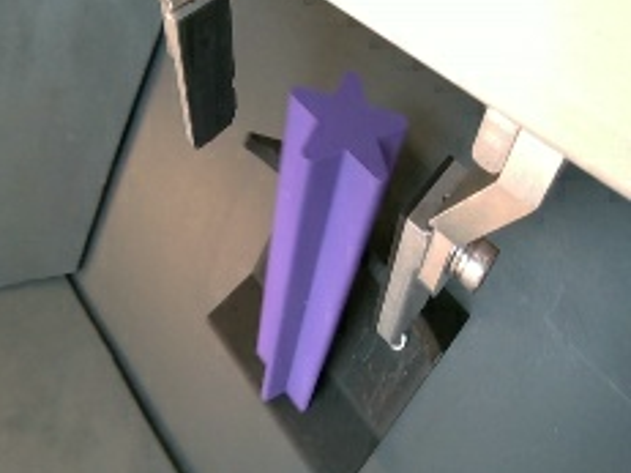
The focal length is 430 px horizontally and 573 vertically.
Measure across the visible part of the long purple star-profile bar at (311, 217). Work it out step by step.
Actual size: about 14.7 cm
Opposite edges: (262, 358), (359, 82)
Size in pixels = sqrt((359 - 262)^2 + (358 - 82)^2) = 293 px
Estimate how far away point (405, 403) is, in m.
0.25
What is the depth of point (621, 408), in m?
0.20
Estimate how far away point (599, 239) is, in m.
0.20
